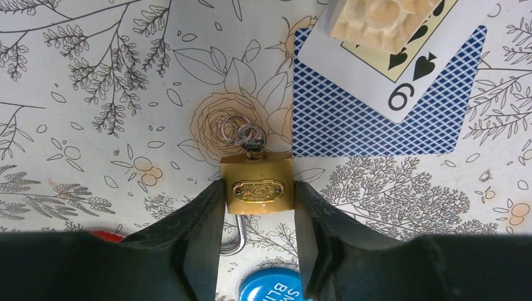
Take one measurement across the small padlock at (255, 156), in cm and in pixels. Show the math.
Physical size ≈ 4.6 cm
Endpoints: (254, 124), (259, 213)
Size in pixels = sqrt((259 - 254)^2 + (213 - 124)^2) = 89 px
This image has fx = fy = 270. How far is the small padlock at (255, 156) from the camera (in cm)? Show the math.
Distance from the camera = focal length * physical size / size in pixels = 270 * 4.6 / 89 = 14.0 cm
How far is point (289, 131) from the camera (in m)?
0.139
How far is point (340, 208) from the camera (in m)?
0.158
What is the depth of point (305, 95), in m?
0.131
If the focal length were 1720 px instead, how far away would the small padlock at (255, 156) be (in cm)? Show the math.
Distance from the camera = focal length * physical size / size in pixels = 1720 * 4.6 / 89 = 88.9 cm
